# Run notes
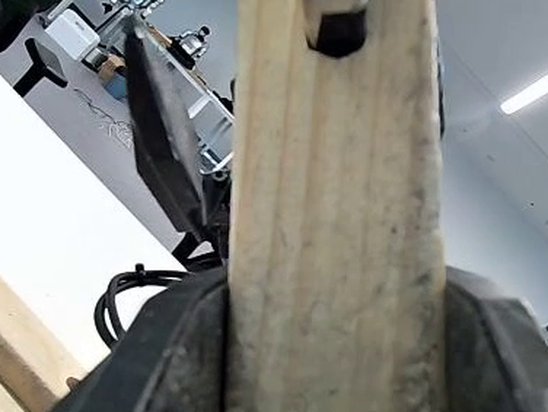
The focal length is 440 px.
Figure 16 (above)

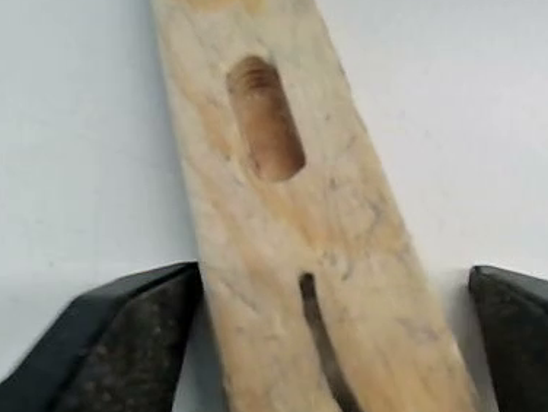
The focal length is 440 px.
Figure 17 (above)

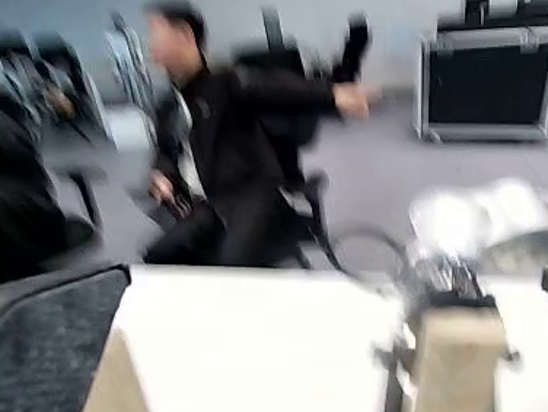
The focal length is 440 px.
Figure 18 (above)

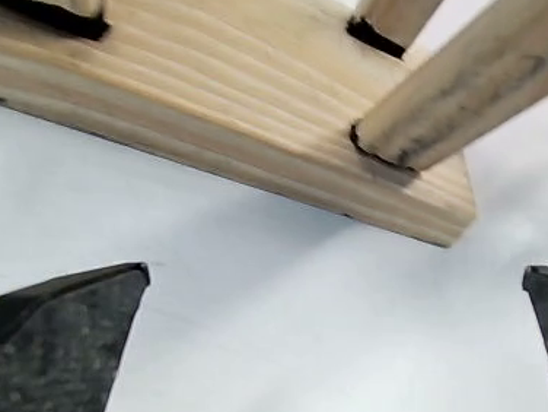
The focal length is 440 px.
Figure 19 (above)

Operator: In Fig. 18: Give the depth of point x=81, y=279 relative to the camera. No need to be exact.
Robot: I'd say 8 centimeters.
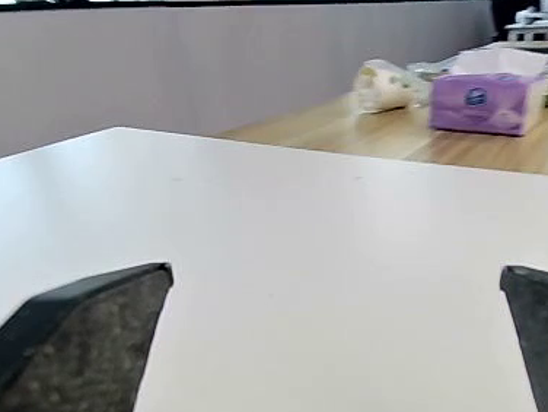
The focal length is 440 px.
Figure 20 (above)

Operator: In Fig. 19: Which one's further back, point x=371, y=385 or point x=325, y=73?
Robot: Looks like point x=325, y=73.
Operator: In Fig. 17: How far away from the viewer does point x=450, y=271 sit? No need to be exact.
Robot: 9 centimeters.
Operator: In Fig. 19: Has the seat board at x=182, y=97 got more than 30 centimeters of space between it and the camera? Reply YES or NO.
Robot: NO.
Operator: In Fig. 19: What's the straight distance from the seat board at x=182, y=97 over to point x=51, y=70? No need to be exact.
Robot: 4 centimeters
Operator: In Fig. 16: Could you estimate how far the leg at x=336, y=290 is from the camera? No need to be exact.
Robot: 8 centimeters.
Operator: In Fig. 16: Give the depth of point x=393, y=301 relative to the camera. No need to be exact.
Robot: Around 7 centimeters.
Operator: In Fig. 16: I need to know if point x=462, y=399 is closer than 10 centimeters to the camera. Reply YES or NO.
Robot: YES.
